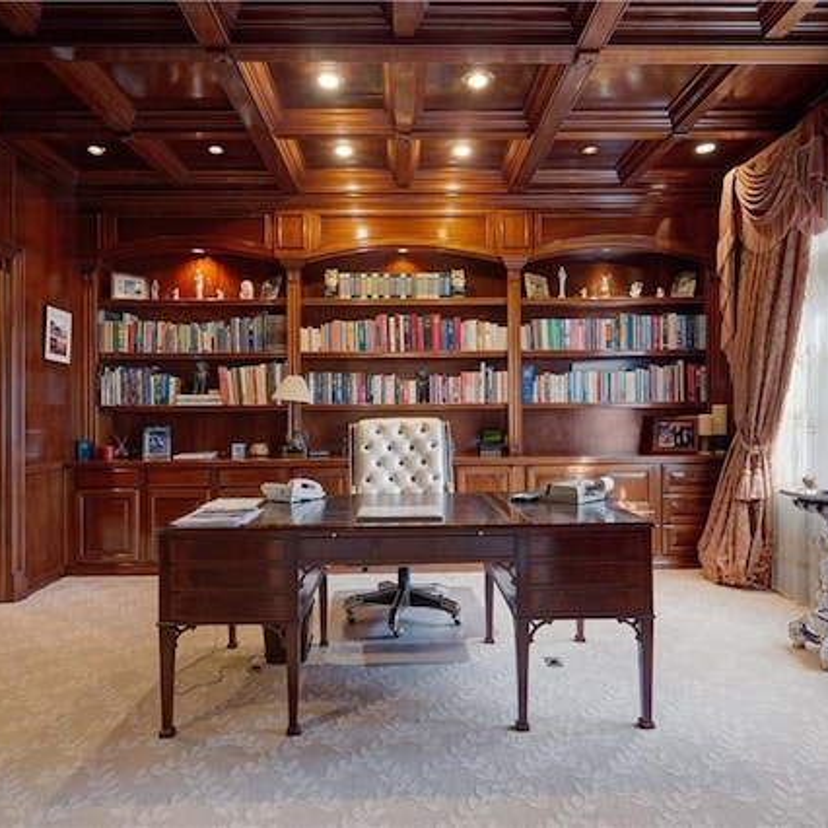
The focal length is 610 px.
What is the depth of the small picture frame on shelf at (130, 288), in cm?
473.4
